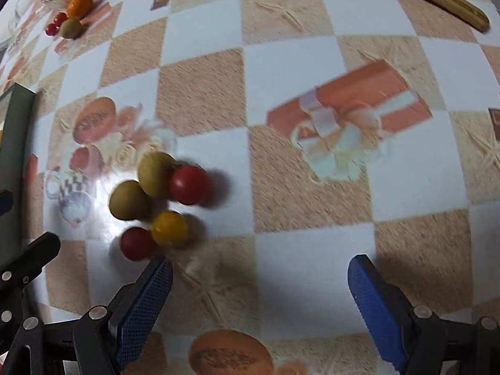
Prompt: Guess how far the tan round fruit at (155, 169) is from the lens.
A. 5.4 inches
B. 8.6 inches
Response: A

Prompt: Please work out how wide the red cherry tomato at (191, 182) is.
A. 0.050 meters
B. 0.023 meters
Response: B

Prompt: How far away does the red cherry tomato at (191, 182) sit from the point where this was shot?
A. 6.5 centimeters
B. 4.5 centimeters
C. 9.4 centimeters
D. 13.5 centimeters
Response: D

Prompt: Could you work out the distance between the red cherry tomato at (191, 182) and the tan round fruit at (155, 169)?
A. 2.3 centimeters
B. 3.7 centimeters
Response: A

